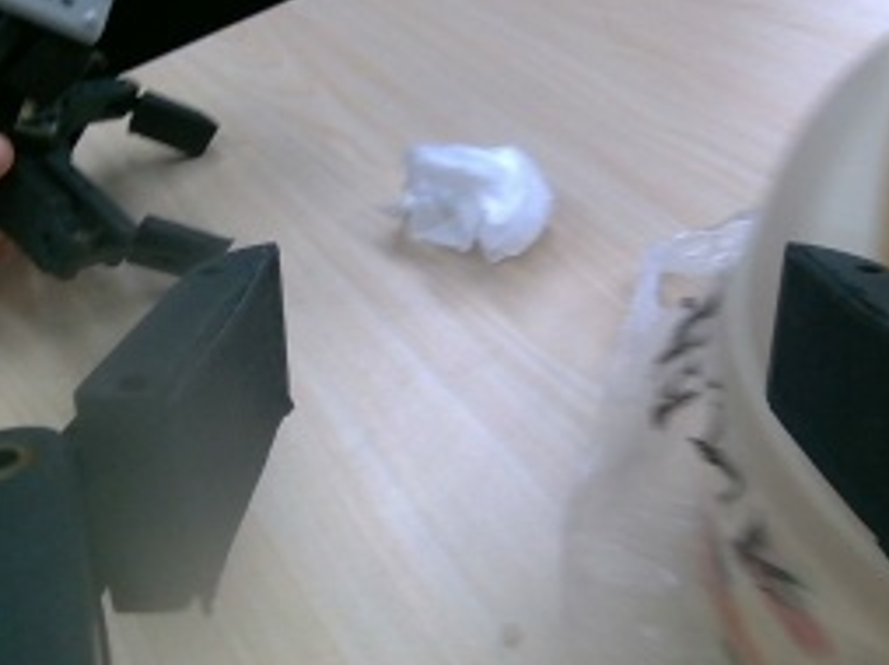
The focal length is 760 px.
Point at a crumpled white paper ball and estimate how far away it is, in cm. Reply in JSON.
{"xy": [474, 197], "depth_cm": 30.9}
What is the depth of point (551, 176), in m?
0.371
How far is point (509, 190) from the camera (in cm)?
30.8
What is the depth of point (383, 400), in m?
0.291
